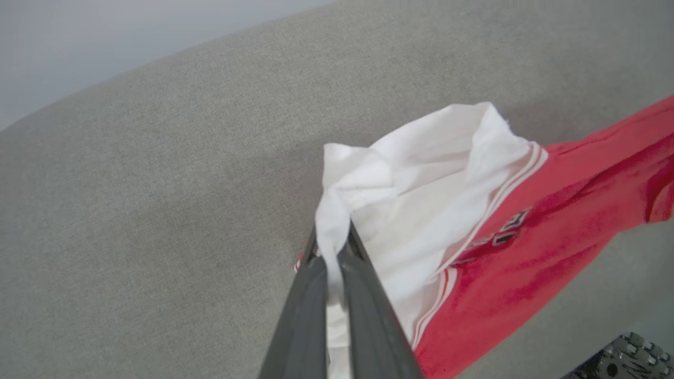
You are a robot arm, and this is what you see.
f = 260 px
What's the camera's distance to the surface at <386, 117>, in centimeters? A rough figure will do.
27 cm
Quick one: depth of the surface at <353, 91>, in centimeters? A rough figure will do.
28 cm
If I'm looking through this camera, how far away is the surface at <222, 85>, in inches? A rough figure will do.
11 in
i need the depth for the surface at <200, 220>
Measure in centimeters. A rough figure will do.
25 cm
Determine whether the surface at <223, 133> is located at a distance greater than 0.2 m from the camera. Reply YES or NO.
YES
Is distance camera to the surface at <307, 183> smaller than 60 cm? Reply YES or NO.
YES
